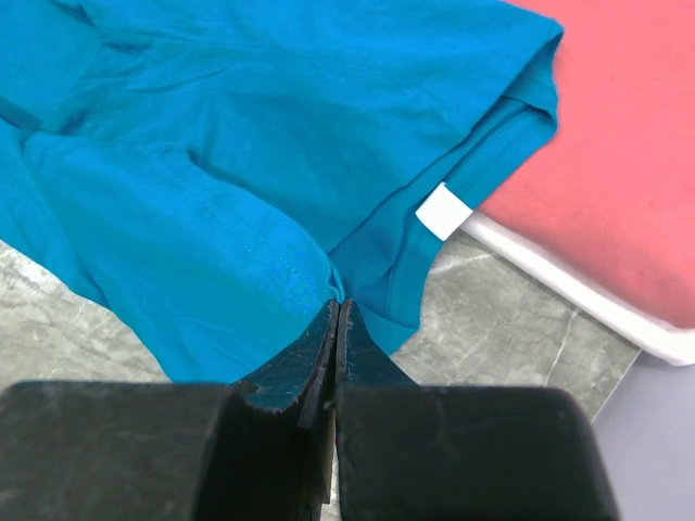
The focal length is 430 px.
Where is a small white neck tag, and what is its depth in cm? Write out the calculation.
Position in the image: (442, 212)
Edge pixels: (427, 198), (458, 227)
Apparent span = √((458 − 427)² + (227 − 198)²) = 42 px
Real span ≈ 2.4 cm
Distance from the camera = focal length × real span ÷ apparent span = 430 × 2.4 ÷ 42 = 24.6 cm
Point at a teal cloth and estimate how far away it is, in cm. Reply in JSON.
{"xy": [220, 165], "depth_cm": 26.0}
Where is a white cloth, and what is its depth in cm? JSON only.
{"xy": [669, 342], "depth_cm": 28.5}
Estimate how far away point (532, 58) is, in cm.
21.7
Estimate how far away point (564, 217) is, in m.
0.239
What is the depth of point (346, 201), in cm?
25.1
